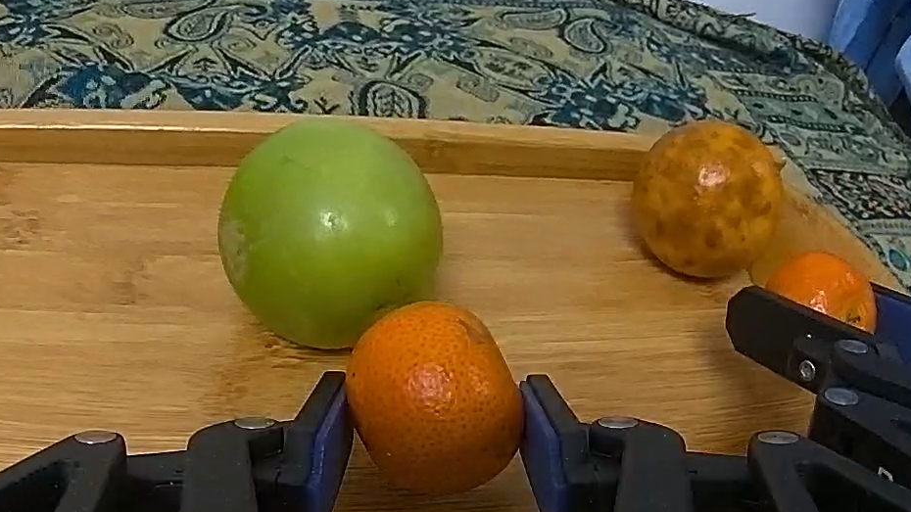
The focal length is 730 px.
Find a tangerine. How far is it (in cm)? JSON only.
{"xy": [435, 400], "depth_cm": 13.1}
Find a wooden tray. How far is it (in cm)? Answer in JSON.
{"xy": [53, 283], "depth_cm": 20.2}
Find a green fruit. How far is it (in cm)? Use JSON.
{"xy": [332, 229], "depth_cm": 17.2}
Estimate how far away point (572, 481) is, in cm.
9.9
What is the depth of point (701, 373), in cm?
21.8
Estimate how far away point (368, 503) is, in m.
0.170
